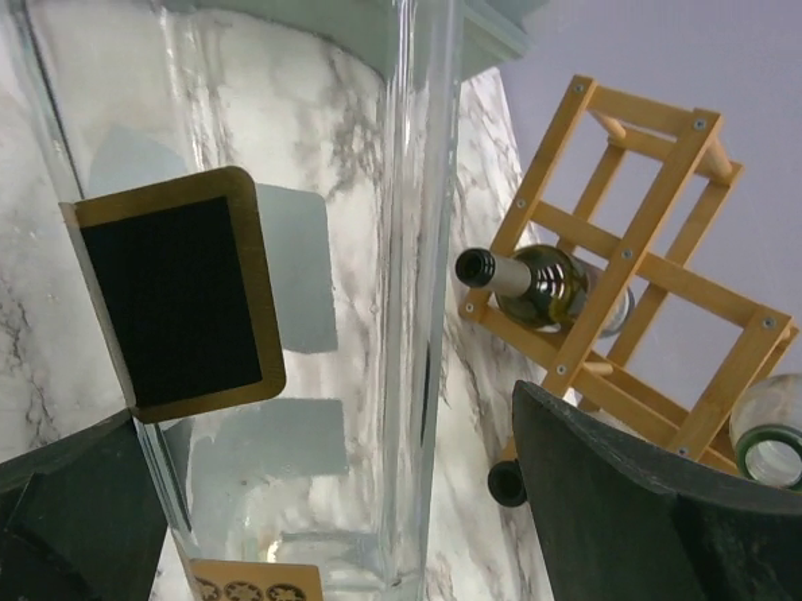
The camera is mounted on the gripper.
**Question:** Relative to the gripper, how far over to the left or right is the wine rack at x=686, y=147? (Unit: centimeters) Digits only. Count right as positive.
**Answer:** 23.6

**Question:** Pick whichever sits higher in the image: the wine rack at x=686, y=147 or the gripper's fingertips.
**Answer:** the wine rack at x=686, y=147

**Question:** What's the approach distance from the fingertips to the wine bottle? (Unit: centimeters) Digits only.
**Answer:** 22.2

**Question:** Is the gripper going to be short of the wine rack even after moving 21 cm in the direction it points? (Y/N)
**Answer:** Y

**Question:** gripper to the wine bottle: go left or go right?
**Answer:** right

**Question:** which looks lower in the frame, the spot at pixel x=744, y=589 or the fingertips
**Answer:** the spot at pixel x=744, y=589

